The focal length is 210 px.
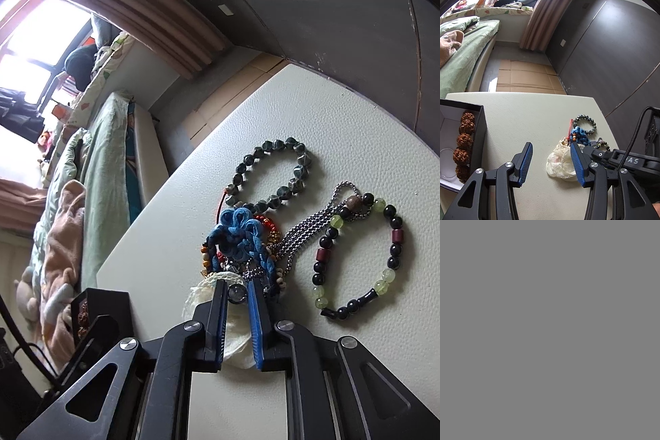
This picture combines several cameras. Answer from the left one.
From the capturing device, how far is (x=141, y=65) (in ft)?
3.69

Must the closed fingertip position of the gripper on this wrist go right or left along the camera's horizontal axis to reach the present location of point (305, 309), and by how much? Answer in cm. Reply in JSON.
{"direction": "right", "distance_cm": 4.1}

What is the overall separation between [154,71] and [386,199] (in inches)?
65.98

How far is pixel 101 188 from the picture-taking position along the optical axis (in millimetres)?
515

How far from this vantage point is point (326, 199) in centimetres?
12.0

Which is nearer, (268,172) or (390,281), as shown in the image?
(390,281)

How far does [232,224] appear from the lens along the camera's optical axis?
0.15 metres

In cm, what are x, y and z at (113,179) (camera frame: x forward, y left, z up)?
(58.1, 32.9, 12.8)

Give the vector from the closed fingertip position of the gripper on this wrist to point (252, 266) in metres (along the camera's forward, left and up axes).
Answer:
(0.007, -0.011, 0.014)

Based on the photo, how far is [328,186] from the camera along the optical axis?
12.1 cm

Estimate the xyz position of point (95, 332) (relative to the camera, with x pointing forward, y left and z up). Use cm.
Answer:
(9.7, 7.8, -6.6)

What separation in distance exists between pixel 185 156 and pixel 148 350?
106.4 cm

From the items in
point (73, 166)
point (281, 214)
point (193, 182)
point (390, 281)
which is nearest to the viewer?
point (390, 281)

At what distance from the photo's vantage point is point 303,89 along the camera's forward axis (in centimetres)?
15.0

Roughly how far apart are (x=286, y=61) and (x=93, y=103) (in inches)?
52.86

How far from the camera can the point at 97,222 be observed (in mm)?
436

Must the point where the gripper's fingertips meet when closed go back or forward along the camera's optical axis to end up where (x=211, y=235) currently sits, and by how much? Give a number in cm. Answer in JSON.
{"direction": "forward", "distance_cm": 1.9}

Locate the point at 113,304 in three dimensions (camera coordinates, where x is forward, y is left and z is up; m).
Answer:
(0.218, 0.133, -0.101)

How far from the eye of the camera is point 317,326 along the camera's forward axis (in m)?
0.10

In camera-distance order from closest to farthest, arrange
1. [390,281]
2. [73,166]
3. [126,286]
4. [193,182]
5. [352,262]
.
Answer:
1. [390,281]
2. [352,262]
3. [193,182]
4. [126,286]
5. [73,166]

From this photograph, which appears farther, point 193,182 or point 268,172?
point 193,182

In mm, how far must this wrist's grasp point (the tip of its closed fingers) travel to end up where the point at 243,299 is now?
9

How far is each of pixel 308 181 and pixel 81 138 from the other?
3.643 feet

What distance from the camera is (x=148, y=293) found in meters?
0.22

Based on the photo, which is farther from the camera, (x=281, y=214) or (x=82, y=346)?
(x=281, y=214)

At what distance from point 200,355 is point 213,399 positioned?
119mm

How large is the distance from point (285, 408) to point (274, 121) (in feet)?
0.74
